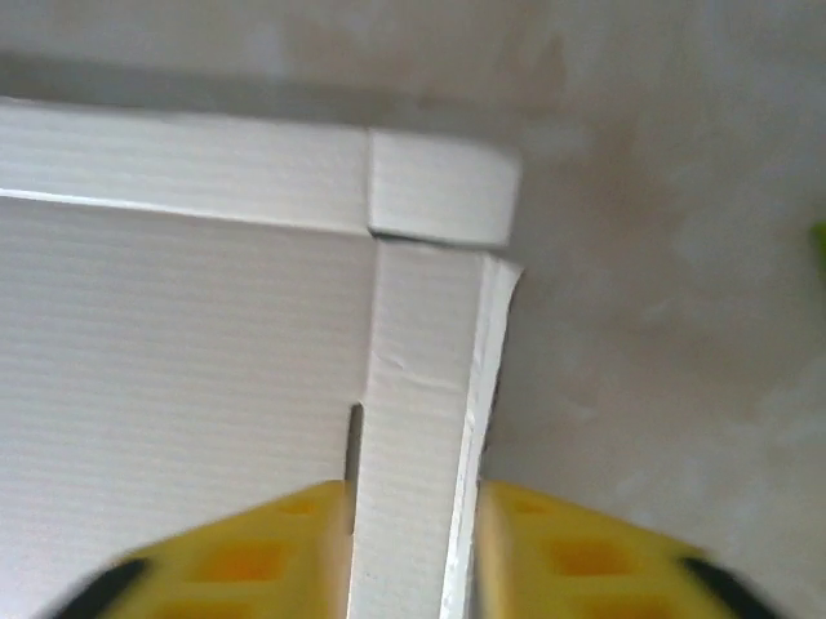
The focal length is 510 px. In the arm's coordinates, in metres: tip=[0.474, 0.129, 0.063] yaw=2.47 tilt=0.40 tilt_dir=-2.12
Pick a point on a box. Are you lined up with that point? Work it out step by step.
Box: at (168, 348)
Spot straight below the gripper: (422, 442)
Error right in the picture ≈ -0.073 m
Error up in the picture ≈ 0.023 m
Picture right, in the arm's axes = (cos(yaw), sin(yaw)) = (cos(2.47), sin(2.47)) = (-0.783, 0.622)
Picture up, in the arm's axes = (-sin(yaw), cos(yaw)) = (-0.622, -0.783)
Move = error right · picture right + error up · picture up = -0.073 · (-0.783, 0.622) + 0.023 · (-0.622, -0.783) = (0.043, -0.063) m
Target = tip + move = (0.474, 0.129) + (0.043, -0.063) = (0.517, 0.066) m
Length of the move = √(0.043² + (-0.063)²) = 0.076 m
Lined up (within 0.02 m)? 0.076 ≥ 0.02, so no
